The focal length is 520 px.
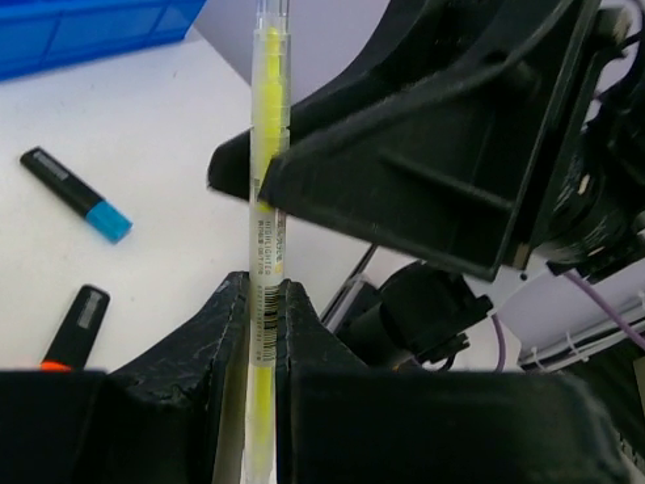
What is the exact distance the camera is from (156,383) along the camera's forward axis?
7.2 cm

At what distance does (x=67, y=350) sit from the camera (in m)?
0.339

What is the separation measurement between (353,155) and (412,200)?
2.7 centimetres

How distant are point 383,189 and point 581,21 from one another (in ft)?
0.277

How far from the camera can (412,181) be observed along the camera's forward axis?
0.491 feet

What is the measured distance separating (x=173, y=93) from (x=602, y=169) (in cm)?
50.5

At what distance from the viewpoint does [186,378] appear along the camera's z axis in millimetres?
75

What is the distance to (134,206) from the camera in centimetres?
46.8

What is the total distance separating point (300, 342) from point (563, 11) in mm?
129

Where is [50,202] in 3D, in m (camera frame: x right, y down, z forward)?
(-0.226, -0.033, 0.411)

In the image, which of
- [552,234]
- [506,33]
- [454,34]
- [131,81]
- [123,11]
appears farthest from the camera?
[131,81]

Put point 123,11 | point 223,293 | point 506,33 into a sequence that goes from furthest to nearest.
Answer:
point 123,11 → point 506,33 → point 223,293

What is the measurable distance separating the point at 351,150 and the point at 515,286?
35.6 cm

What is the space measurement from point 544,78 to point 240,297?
11.5 centimetres

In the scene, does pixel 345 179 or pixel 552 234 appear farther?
pixel 552 234

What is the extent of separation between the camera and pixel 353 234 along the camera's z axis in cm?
13.9

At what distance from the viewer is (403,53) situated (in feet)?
0.597

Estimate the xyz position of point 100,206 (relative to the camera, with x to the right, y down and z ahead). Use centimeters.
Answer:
(-18.8, -3.0, 42.3)

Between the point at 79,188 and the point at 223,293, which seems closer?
the point at 223,293

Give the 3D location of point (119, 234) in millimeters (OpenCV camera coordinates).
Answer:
(-172, -7, 426)

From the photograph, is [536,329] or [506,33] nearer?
[506,33]

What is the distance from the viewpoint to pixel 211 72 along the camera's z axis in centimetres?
68.8

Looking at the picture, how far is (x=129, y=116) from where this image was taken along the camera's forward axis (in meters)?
0.534
